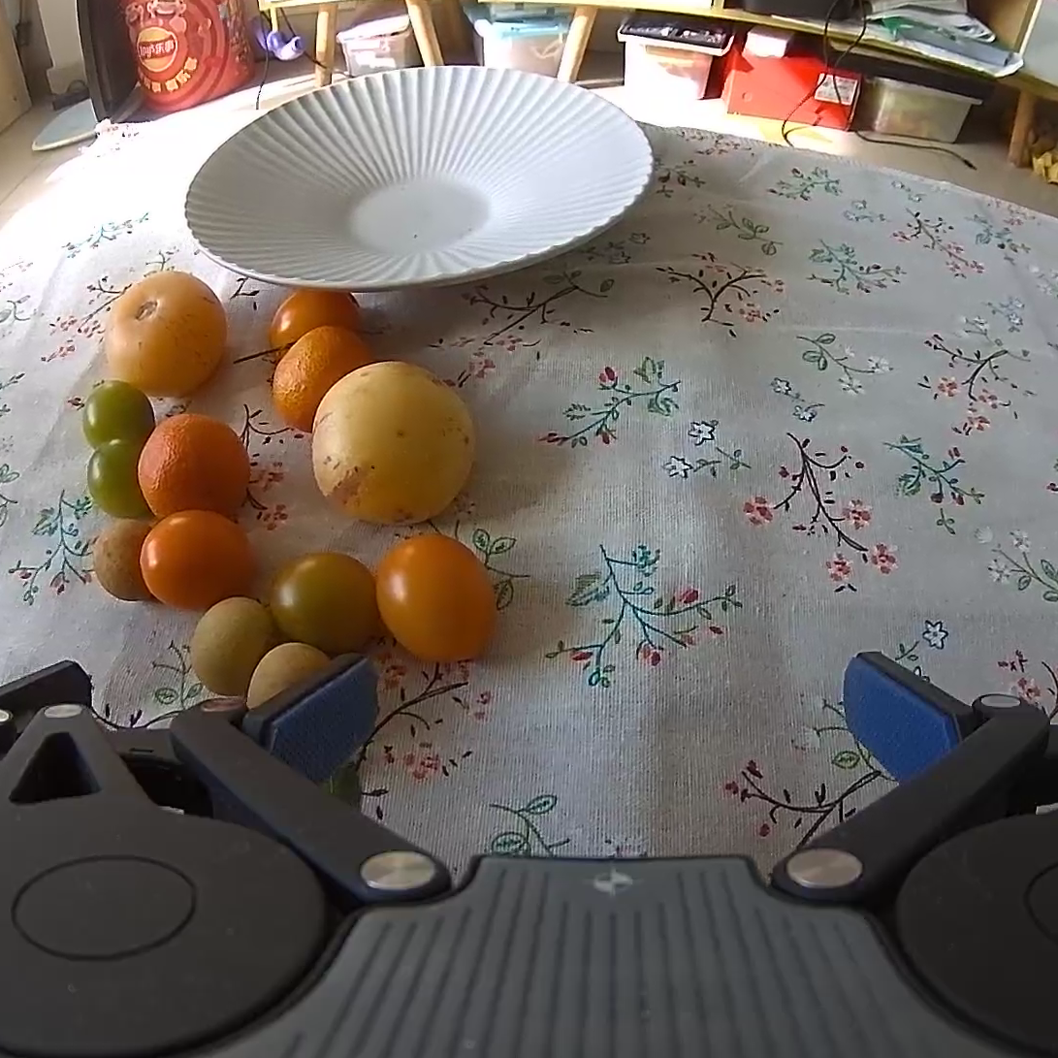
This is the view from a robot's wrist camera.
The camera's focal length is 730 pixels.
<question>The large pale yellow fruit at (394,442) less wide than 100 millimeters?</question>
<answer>Yes.</answer>
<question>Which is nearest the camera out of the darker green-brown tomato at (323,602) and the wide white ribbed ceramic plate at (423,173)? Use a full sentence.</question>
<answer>Comparing how far the darker green-brown tomato at (323,602) and the wide white ribbed ceramic plate at (423,173) are from the camera, the nearer is the darker green-brown tomato.</answer>
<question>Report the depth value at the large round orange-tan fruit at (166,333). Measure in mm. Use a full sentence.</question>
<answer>The scene depth at the large round orange-tan fruit at (166,333) is 219 millimeters.</answer>
